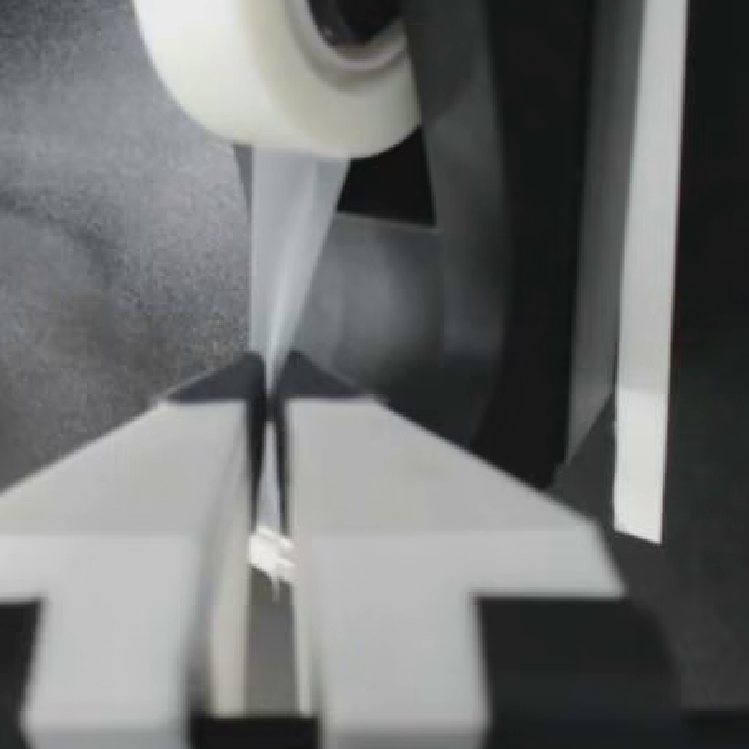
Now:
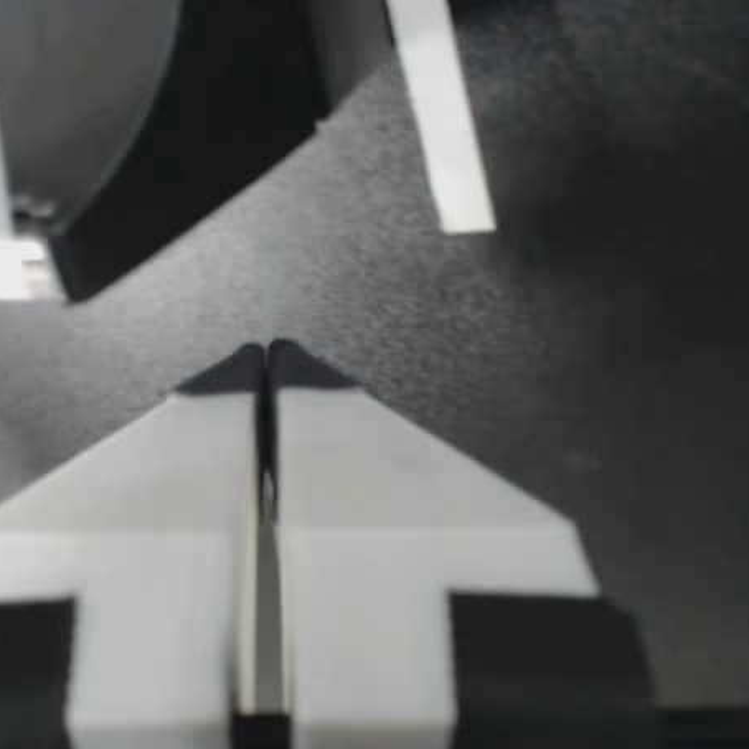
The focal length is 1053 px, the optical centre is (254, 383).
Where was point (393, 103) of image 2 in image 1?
[597, 419]
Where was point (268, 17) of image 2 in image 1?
[539, 403]
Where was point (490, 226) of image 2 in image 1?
[653, 535]
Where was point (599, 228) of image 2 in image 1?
[748, 574]
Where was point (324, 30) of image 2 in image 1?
[572, 399]
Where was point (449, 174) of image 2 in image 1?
[630, 486]
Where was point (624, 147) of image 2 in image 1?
out of view
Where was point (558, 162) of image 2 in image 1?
[728, 517]
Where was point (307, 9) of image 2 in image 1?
[566, 387]
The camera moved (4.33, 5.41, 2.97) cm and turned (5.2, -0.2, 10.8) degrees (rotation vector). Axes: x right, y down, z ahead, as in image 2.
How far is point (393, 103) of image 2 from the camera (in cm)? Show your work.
In image 1: (597, 419)
Lens distortion: small
Corrected for the turn = (597, 419) rotated by (-5.2, 0.2, -10.8) degrees = (612, 449)
Parallax in y = 449 - 103 = 346 px
Pixels from centre = 449 - 383 = 66 px
Depth = (focal length * move down - pixels from centre * move ahead) / parallax = (1053 * 5.41 - 66 * 2.97) / 346 = (5696.73 - 196.02) / 346 = 5500.71 / 346 = 15.9 cm
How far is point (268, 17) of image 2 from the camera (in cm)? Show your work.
In image 1: (539, 403)
Lens distortion: small
Corrected for the turn = (539, 403) rotated by (-5.2, 0.2, -10.8) degrees = (552, 444)
Parallax in y = 444 - 17 = 427 px
Pixels from centre = 444 - 383 = 61 px
Depth = (focal length * move down - pixels from centre * move ahead) / parallax = (1053 * 5.41 - 61 * 2.97) / 427 = (5696.73 - 181.17) / 427 = 5515.56 / 427 = 12.9 cm
